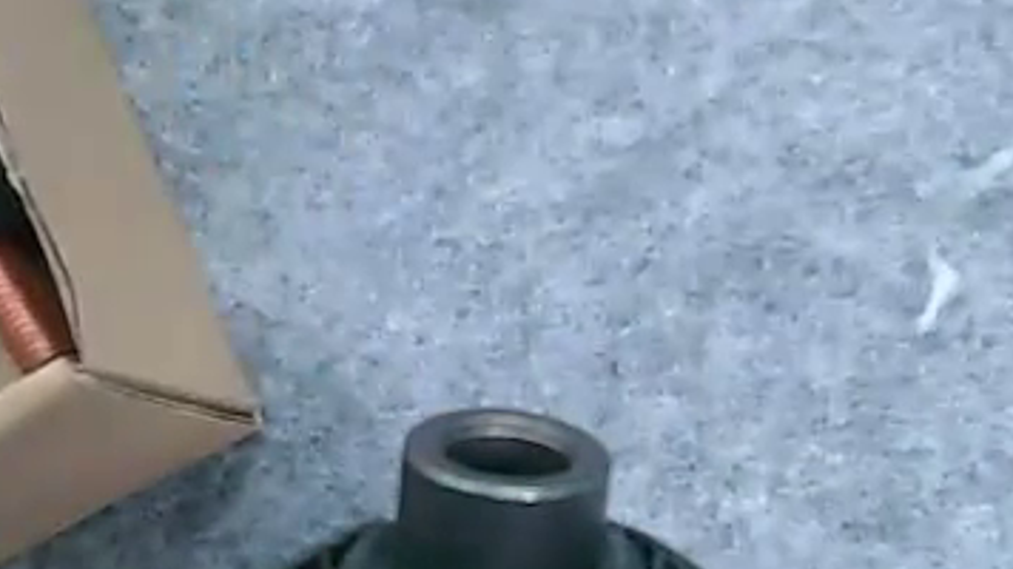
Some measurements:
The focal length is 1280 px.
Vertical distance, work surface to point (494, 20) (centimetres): 0.0
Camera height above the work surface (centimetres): 18.6
